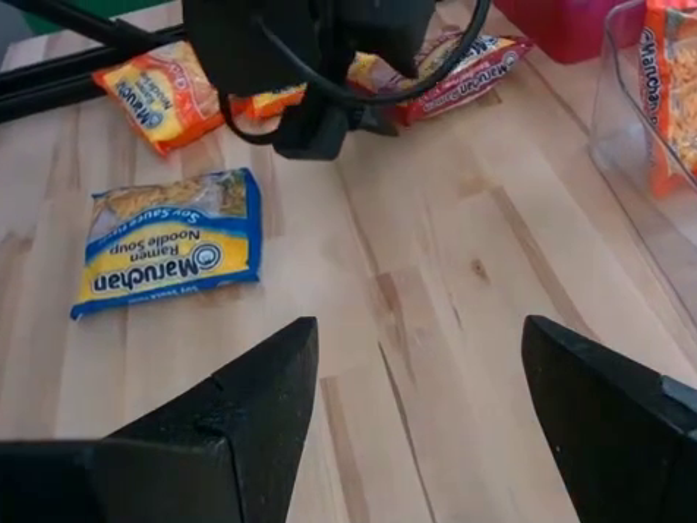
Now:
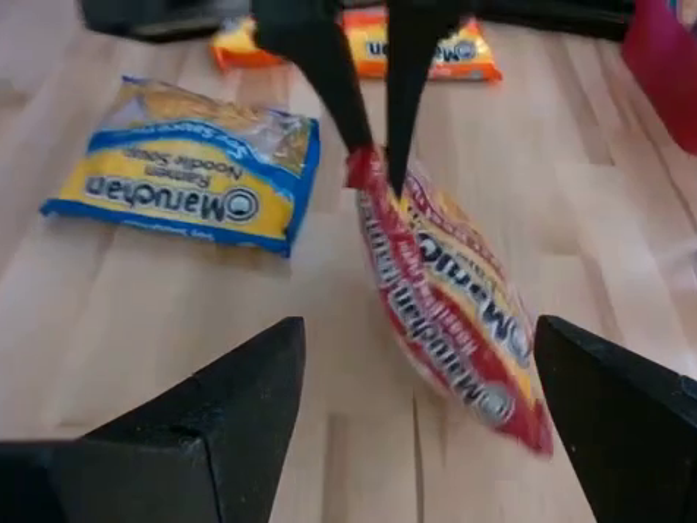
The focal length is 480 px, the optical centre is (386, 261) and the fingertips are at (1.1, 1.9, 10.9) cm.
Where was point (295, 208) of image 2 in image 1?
[249, 242]
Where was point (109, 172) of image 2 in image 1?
[106, 270]
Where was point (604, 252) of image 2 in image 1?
[506, 177]
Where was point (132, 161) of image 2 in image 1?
[119, 256]
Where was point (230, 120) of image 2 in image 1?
[179, 196]
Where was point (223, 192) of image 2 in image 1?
[190, 252]
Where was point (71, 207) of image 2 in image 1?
[89, 306]
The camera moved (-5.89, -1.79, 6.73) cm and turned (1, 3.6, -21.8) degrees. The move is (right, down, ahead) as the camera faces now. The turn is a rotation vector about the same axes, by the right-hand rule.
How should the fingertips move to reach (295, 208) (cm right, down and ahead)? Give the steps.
Same point in image 1: (249, 242)
Lens distortion: small
Corrected for the turn = (249, 242) rotated by (-1, -3.6, 21.8) degrees = (232, 194)
Parallax in x = 232 − 295 = -63 px
Pixels from centre = 232 − 386 = -154 px
Depth = (focal length × move right − pixels from centre × move ahead) ÷ parallax = (480 × (-5.89) − (-154) × 6.73) ÷ (-63) = (-2827.2 − (-1036.42)) ÷ (-63) = -1790.78 ÷ (-63) = 28.4 cm
Right of the camera = (x − centre x) × depth ÷ focal length = (295 − 386) × 28.4 ÷ 480 = -5.4 cm
Down from the camera = (y − centre y) × depth ÷ focal length = (208 − 261) × 28.4 ÷ 480 = -3.1 cm
From the fingertips = (right, down, depth) − fingertips = (-5.4, -3.1, 28.4) − (1.1, 1.9, 10.9) = (-6.5, -5.0, 17.5) cm
Between the fingers? no
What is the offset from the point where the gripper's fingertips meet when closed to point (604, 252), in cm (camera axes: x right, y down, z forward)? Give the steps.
Same point in image 1: (506, 177)
Lens distortion: small
Corrected for the turn = (506, 177) rotated by (-1, -3.6, 21.8) degrees = (495, 231)
Parallax in x = 495 − 604 = -109 px
Pixels from centre = 495 − 386 = 109 px
Depth = (focal length × move right − pixels from centre × move ahead) ÷ parallax = (480 × (-5.89) − 109 × 6.73) ÷ (-109) = (-2827.2 − 733.57) ÷ (-109) = -3560.77 ÷ (-109) = 32.7 cm
Right of the camera = (x − centre x) × depth ÷ focal length = (604 − 386) × 32.7 ÷ 480 = 14.9 cm
Down from the camera = (y − centre y) × depth ÷ focal length = (252 − 261) × 32.7 ÷ 480 = -0.6 cm
From the fingertips = (right, down, depth) − fingertips = (14.9, -0.6, 32.7) − (1.1, 1.9, 10.9) = (13.8, -2.5, 21.8) cm
Between the fingers? no
